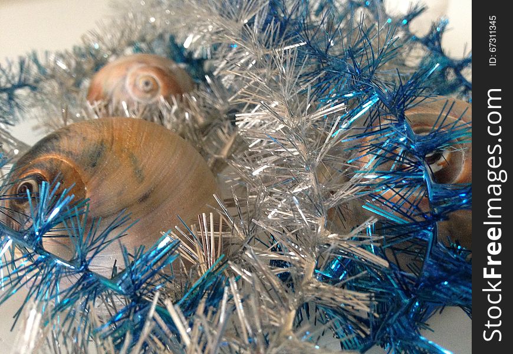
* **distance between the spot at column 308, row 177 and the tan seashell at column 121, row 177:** 0.054 m
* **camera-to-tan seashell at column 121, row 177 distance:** 0.208 m
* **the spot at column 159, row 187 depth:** 0.210 m
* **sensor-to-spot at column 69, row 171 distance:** 0.206 m
